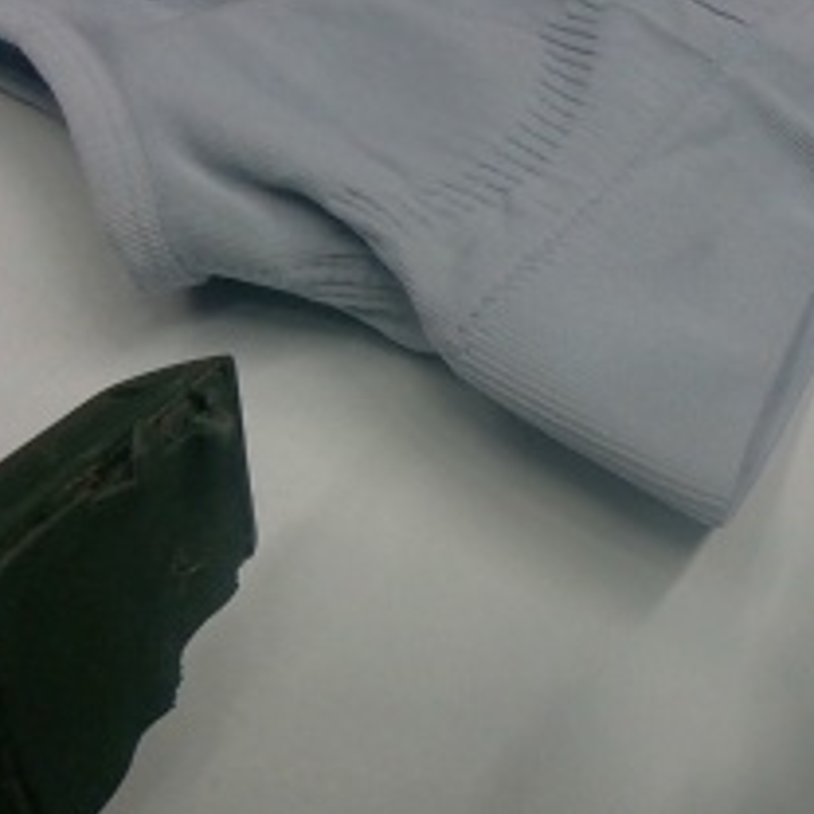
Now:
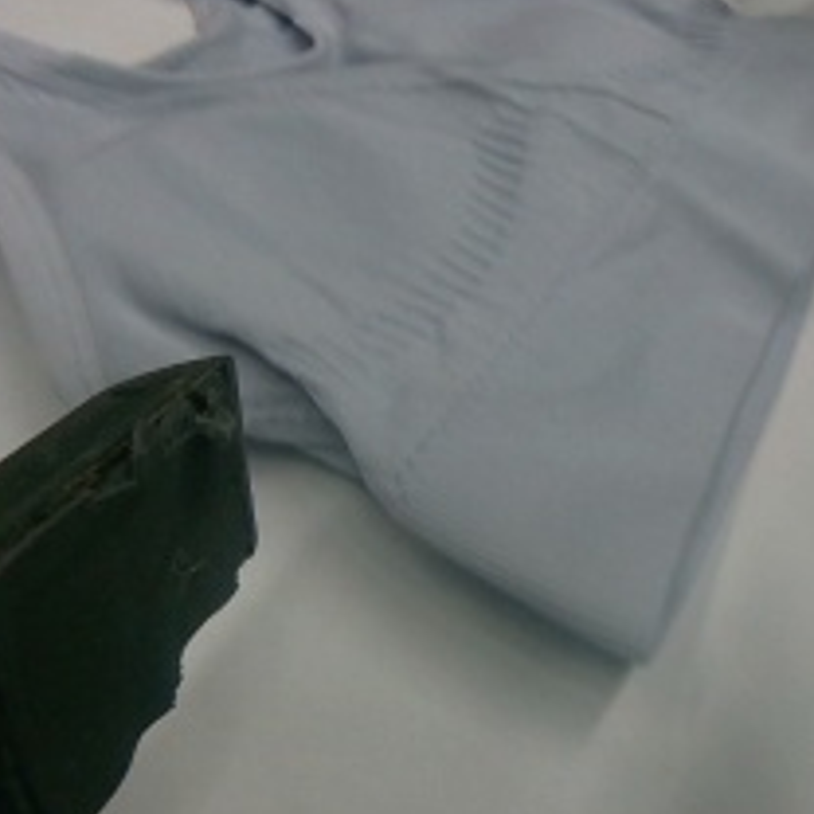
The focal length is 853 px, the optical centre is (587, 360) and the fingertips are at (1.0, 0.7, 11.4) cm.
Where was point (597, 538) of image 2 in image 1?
[670, 401]
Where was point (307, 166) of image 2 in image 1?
[370, 47]
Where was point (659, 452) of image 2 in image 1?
[732, 333]
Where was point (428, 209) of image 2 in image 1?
[494, 91]
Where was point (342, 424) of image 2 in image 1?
[403, 273]
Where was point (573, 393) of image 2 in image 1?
[643, 270]
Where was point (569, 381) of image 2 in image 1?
[639, 259]
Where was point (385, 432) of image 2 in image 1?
[449, 283]
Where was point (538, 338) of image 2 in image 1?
[607, 215]
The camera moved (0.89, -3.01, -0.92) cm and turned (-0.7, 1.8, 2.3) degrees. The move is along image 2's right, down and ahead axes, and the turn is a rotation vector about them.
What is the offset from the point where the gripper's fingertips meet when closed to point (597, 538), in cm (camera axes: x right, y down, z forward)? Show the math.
Same point in image 1: (670, 401)
Lens distortion: small
Corrected for the turn = (670, 401) rotated by (0.7, -1.8, -2.3) degrees = (644, 388)
Shift in y = 388 - 538 = -150 px
Pixels from centre = 388 - 360 = 28 px
Depth = (focal length * move down - pixels from centre * move ahead) / shift = (853 * (-3.01) - 28 * (-0.92)) / (-150) = (-2567.53 - (-25.76)) / (-150) = -2541.77 / (-150) = 16.9 cm
Right of the camera = (x - centre x) * depth / focal length = (597 - 587) * 16.9 / 853 = 0.2 cm
Down from the camera = (y - centre y) * depth / focal length = (538 - 360) * 16.9 / 853 = 3.5 cm
Offset = (right, down, depth) - fingertips = (0.2, 3.5, 16.9) - (1.0, 0.7, 11.4) = (-0.8, 2.8, 5.5) cm
If I closed now, would that point be between the fingertips? no
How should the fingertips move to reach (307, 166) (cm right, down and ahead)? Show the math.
Same point in image 1: (370, 47)
Lens distortion: small
Corrected for the turn = (370, 47) rotated by (0.7, -1.8, -2.3) degrees = (327, 42)
Shift in y = 42 - 166 = -124 px
Pixels from centre = 42 - 360 = -318 px
Depth = (focal length * move down - pixels from centre * move ahead) / shift = (853 * (-3.01) - (-318) * (-0.92)) / (-124) = (-2567.53 - 292.56) / (-124) = -2860.09 / (-124) = 23.1 cm
Right of the camera = (x - centre x) * depth / focal length = (307 - 587) * 23.1 / 853 = -7.6 cm
Down from the camera = (y - centre y) * depth / focal length = (166 - 360) * 23.1 / 853 = -5.3 cm
Offset = (right, down, depth) - fingertips = (-7.6, -5.3, 23.1) - (1.0, 0.7, 11.4) = (-8.6, -6.0, 11.7) cm
If I closed now, would that point be between the fingertips? no
